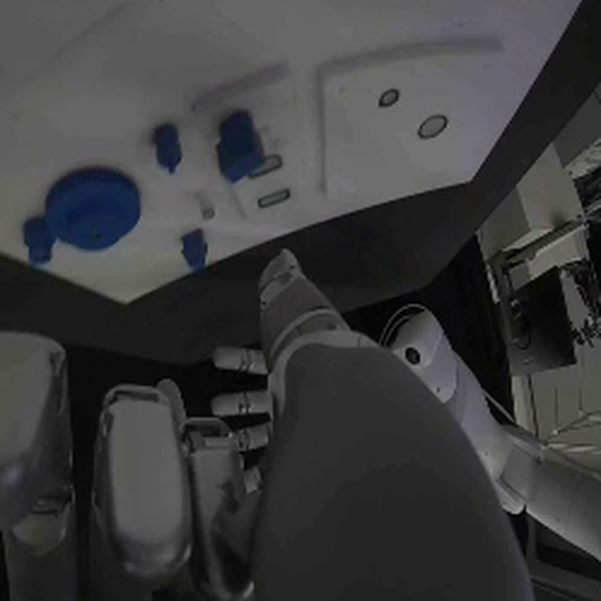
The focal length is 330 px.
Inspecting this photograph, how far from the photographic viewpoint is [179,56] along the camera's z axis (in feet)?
0.441

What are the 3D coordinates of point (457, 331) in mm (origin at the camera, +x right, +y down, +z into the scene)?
(700, 83, 1375)

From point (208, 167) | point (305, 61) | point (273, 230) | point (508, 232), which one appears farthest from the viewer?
point (508, 232)

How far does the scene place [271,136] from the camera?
0.638 feet

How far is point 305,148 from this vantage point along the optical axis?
0.718 feet

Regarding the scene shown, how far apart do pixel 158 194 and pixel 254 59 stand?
0.336ft

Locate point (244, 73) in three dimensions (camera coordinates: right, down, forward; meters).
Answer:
(-0.025, -0.095, 0.157)

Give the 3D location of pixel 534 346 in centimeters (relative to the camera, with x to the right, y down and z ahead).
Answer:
(106.4, 10.2, 128.1)

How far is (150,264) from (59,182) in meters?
0.129

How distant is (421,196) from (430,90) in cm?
15.2

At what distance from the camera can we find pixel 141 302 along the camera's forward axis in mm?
345

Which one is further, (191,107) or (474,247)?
(474,247)

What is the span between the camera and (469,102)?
0.676ft

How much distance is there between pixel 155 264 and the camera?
0.285 meters

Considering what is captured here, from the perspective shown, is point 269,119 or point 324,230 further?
point 324,230

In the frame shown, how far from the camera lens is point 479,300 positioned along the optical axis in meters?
1.399

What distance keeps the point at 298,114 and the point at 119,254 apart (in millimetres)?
169

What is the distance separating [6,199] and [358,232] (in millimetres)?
331

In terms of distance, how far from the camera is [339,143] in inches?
8.66

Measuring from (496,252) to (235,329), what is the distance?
1288mm

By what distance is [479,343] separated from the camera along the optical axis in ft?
4.459

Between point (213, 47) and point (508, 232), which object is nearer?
point (213, 47)

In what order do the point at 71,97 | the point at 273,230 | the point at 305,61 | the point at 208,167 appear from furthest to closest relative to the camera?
the point at 273,230 → the point at 208,167 → the point at 305,61 → the point at 71,97
